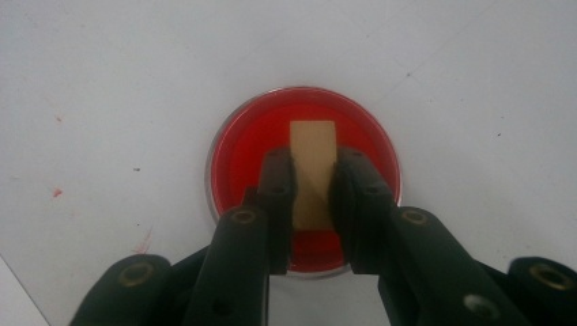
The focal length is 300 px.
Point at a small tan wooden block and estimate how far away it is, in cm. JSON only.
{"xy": [313, 133], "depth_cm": 9.9}
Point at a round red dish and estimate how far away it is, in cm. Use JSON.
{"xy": [253, 132], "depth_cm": 12.2}
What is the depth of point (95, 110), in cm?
13.3
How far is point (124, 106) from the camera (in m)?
0.134
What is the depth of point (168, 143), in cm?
13.1
